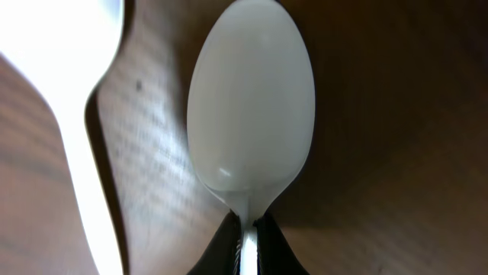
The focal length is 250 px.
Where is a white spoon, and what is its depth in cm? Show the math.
Position in the image: (252, 114)
Opposite edges: (187, 137), (311, 137)
Size in pixels = 311 − 187 = 124 px
True size ≈ 3.9 cm
Distance = focal length × true size / size in pixels = 250 × 3.9 / 124 = 7.9 cm
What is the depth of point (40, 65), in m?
0.069
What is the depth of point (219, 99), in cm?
7.2
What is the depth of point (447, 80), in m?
0.069
